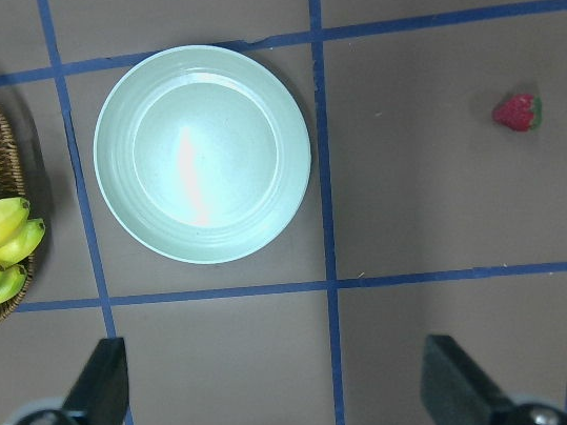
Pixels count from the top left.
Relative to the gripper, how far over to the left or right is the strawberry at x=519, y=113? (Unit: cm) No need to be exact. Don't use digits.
twenty-two centimetres to the right

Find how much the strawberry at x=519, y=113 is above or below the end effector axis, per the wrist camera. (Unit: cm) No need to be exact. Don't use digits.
eight centimetres up

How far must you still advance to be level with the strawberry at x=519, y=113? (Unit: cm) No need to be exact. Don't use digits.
twenty-eight centimetres

